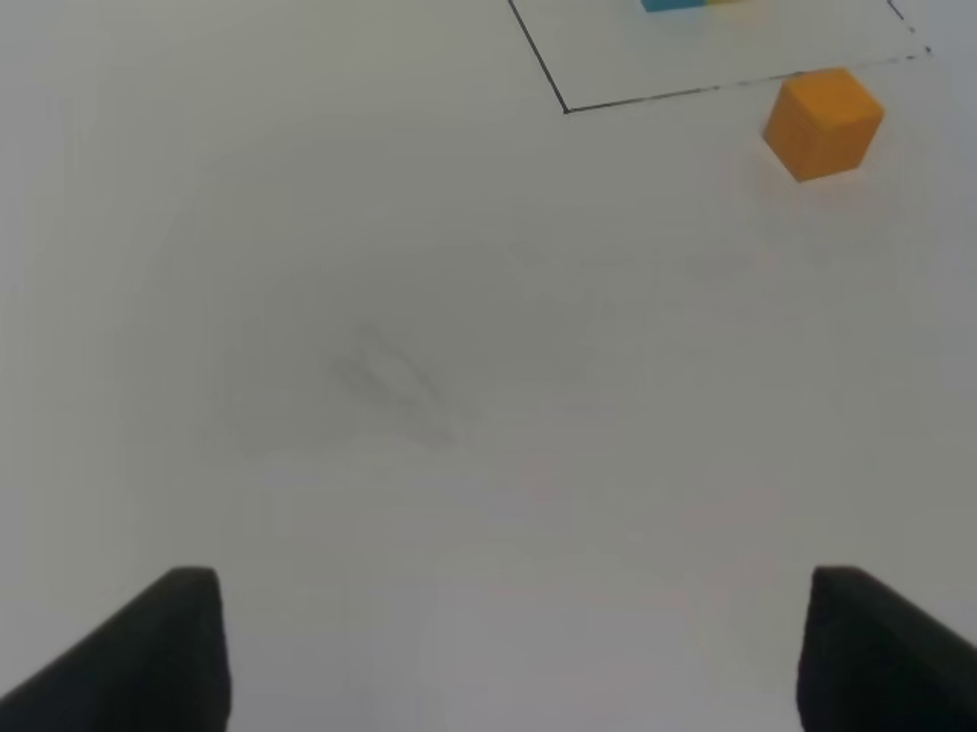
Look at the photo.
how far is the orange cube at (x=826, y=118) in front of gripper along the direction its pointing 0.381 m
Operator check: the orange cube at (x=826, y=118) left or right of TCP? Right
